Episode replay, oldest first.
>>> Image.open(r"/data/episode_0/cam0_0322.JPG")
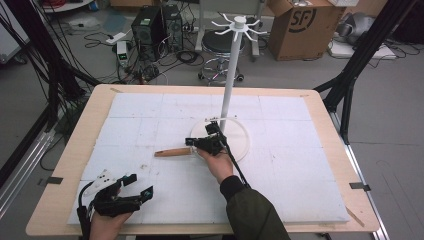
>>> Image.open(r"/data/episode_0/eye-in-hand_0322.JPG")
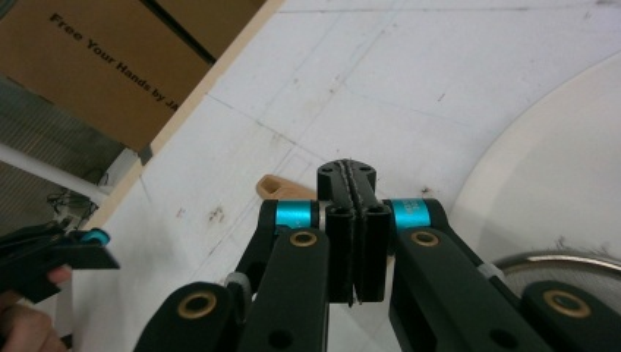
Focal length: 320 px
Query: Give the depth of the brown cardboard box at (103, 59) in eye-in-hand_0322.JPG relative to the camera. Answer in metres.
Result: 1.468 m
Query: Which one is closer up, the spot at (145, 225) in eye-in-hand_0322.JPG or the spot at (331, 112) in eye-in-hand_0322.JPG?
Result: the spot at (331, 112) in eye-in-hand_0322.JPG
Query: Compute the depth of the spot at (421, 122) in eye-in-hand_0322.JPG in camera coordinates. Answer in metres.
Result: 0.173 m
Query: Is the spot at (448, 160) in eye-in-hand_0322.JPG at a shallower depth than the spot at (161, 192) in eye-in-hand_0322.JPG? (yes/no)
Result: yes
